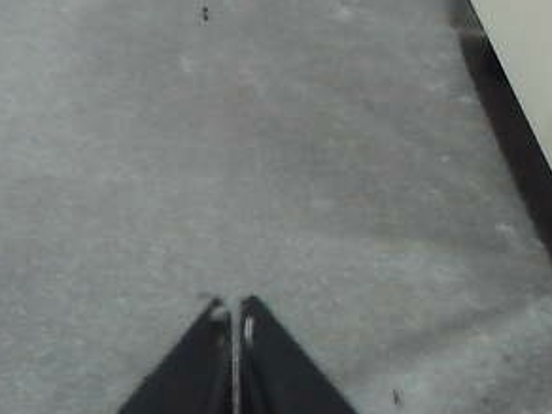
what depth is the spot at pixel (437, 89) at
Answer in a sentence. In camera coordinates, the spot at pixel (437, 89) has a depth of 40.7 centimetres.
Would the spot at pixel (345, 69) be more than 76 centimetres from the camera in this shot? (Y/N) N.
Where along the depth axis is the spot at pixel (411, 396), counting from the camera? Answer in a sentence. From the viewpoint of this photo, the spot at pixel (411, 396) is 26.5 centimetres away.
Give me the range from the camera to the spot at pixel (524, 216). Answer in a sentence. The spot at pixel (524, 216) has a depth from the camera of 33.8 centimetres.
